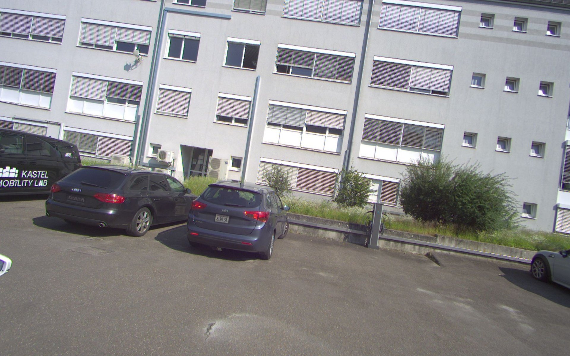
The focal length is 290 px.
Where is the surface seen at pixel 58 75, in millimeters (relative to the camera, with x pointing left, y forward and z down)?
(13138, 16899, -6148)

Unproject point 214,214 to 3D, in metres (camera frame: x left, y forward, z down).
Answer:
(1.37, 5.57, 0.52)

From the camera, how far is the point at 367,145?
1579 centimetres

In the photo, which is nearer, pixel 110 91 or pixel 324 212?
pixel 324 212

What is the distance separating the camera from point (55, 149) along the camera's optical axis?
354 inches

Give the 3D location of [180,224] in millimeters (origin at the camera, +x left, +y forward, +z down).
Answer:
(3116, 8612, 1084)

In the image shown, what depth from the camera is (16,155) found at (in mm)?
7686

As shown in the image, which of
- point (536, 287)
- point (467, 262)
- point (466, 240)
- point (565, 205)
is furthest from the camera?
point (565, 205)

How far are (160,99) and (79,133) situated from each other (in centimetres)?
512

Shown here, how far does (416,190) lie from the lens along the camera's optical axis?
1143cm

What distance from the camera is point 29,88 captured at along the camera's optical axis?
17.1 m

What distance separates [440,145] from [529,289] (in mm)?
9697

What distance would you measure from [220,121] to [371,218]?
32.7 ft

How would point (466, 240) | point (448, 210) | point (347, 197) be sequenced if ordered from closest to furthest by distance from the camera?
point (466, 240)
point (448, 210)
point (347, 197)

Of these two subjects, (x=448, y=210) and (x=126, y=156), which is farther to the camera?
(x=126, y=156)

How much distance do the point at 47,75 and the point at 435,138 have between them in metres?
25.6

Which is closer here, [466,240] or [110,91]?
[466,240]

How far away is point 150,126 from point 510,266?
17.3 meters

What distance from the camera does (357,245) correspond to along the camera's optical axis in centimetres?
993

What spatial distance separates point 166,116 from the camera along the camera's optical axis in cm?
1639

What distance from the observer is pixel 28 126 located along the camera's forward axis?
17051 millimetres

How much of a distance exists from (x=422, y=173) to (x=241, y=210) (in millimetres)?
8785

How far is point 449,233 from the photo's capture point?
10.4 m
